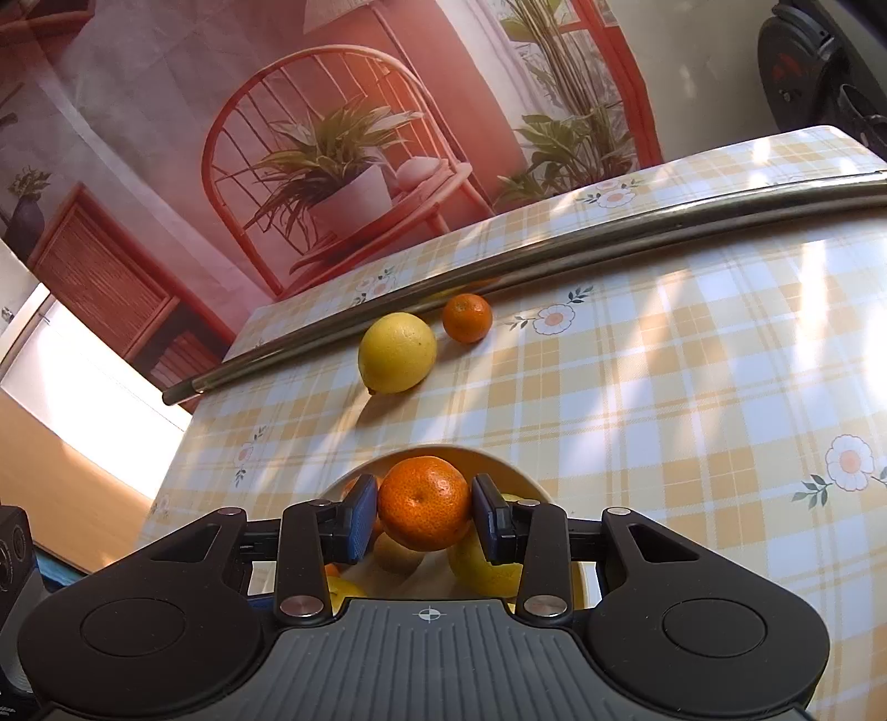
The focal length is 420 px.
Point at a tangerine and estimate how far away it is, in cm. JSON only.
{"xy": [423, 507], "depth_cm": 13.0}
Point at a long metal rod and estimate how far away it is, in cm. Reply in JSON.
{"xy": [759, 206], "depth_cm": 20.0}
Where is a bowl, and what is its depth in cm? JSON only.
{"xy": [432, 579], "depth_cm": 20.4}
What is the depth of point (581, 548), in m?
0.083
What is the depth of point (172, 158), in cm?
48.7
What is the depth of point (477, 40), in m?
0.528
